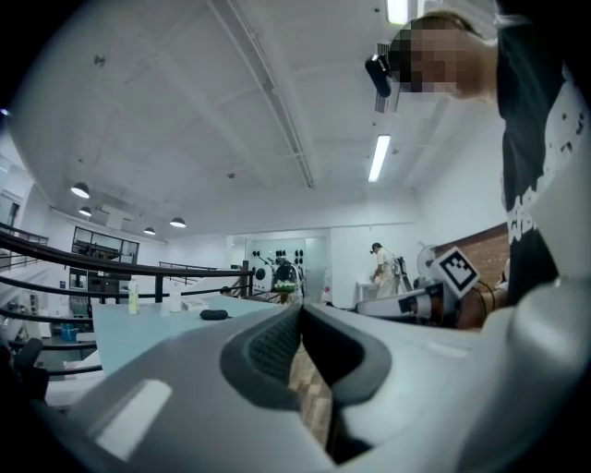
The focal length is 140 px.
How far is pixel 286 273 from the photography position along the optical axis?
207.7 centimetres

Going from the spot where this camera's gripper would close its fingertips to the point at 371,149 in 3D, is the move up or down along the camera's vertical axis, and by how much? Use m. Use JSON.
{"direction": "up", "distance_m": 1.968}

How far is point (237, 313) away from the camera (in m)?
0.89

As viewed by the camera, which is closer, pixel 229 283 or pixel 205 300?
pixel 205 300

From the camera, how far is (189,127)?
6.630 feet

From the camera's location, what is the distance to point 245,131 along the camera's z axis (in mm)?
2397

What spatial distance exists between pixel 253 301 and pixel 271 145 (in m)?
3.11

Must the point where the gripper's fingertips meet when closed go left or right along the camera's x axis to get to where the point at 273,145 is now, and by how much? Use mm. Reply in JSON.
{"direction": "left", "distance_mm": 591}

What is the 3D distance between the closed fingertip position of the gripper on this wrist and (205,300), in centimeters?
144.7

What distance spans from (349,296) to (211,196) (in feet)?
18.61

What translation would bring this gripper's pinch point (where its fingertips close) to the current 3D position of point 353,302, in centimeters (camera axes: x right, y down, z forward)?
(136.6, 166.8, 314.9)

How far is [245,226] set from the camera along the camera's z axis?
445.9 cm

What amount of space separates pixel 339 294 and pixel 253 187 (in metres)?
4.20

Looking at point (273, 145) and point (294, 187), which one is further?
point (294, 187)

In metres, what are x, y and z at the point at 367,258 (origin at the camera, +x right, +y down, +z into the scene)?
(1.759, 0.592, 3.418)

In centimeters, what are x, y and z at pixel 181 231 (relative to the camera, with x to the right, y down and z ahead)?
(-531.7, -18.8, 520.0)

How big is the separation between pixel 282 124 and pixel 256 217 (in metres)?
2.90

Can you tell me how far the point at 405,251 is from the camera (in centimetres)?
315.6

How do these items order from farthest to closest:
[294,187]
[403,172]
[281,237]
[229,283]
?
[281,237] > [294,187] > [229,283] > [403,172]

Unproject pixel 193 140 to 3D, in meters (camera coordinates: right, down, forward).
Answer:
(-2.415, -2.161, 2.363)

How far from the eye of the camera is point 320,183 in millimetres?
4066

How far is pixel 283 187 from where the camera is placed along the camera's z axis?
4375 millimetres

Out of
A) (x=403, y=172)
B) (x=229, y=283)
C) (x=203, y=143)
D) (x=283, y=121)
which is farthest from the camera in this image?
(x=229, y=283)

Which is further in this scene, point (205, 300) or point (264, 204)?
point (264, 204)

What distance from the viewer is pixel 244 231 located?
4445 mm

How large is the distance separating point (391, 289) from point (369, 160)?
294.3 cm

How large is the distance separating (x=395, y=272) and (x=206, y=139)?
188.43 inches
